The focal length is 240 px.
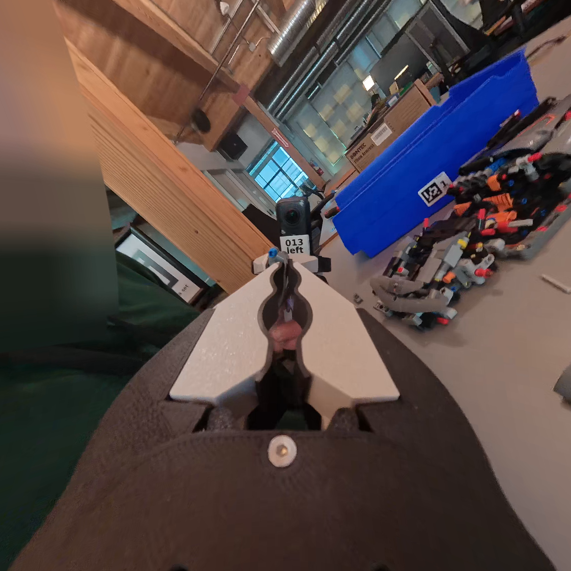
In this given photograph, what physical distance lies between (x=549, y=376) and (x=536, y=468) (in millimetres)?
51

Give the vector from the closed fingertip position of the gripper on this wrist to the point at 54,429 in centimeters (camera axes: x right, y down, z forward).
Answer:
(-15.9, 11.4, 1.2)

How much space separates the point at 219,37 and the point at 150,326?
16.758ft

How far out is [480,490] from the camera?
4.8 cm

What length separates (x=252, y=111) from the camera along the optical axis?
4625 millimetres

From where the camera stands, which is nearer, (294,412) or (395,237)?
(294,412)

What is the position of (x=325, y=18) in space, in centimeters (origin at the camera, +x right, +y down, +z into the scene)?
(81.3, -542.5, 486.9)

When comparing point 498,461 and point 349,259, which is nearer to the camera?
point 498,461

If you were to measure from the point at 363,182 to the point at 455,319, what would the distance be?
426 mm

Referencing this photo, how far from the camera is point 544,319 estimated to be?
158 mm

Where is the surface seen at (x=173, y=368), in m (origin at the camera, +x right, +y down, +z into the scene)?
(-0.033, 0.025, 0.071)

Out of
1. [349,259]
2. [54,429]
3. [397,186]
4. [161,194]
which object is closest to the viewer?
[54,429]

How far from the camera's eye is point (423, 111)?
0.749 meters

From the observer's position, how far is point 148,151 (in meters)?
0.636

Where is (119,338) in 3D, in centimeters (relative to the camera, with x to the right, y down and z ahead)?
(-16.0, 5.1, 23.2)

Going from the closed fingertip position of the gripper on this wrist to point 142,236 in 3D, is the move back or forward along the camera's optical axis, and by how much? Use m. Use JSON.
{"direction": "forward", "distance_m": 0.592}

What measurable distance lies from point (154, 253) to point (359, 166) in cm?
80.8

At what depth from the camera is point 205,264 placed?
751 millimetres

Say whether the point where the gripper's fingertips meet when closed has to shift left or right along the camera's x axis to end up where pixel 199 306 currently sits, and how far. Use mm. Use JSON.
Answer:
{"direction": "left", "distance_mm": 428}

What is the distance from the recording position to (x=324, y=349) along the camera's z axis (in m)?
0.078

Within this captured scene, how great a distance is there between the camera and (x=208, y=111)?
4730 mm

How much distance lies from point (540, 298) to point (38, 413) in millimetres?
361

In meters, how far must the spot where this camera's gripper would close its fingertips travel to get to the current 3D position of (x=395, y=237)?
0.314

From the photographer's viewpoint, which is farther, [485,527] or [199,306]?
[199,306]

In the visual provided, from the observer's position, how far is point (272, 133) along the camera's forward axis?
4747mm

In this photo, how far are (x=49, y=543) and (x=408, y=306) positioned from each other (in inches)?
9.52

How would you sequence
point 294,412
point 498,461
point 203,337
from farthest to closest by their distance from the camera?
1. point 294,412
2. point 498,461
3. point 203,337
